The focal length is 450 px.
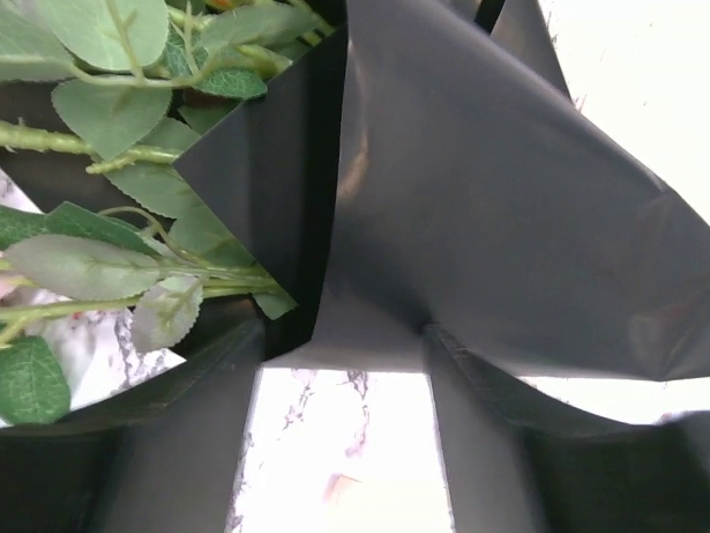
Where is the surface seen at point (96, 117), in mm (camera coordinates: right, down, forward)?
(-81, -47, 143)

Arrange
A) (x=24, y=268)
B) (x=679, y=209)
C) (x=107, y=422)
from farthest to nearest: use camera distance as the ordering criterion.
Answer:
(x=679, y=209) > (x=24, y=268) > (x=107, y=422)

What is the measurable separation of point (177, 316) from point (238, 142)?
59 millimetres

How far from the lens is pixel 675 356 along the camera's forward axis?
0.733 ft

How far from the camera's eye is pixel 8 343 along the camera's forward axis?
161 millimetres

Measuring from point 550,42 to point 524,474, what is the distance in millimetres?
194

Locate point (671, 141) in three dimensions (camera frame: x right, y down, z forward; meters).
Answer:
(0.175, -0.069, 0.247)

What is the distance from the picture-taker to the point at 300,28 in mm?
144

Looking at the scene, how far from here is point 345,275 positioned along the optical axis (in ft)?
0.459

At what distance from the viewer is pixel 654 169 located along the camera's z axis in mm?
247

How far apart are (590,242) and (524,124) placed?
60 millimetres

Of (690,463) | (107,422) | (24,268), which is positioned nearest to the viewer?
(690,463)

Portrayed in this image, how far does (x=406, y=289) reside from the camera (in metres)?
0.149

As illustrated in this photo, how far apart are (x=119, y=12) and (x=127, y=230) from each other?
60 mm

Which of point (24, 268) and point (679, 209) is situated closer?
point (24, 268)

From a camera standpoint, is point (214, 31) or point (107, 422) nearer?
point (107, 422)

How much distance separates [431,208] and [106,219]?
0.098m

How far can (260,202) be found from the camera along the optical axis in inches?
6.03

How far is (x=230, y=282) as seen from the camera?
0.551 feet

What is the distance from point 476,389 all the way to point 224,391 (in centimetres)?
6.0

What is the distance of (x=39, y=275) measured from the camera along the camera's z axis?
0.417 feet

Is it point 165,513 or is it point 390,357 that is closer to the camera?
point 165,513

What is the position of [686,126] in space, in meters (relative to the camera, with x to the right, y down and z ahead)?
(0.184, -0.078, 0.248)
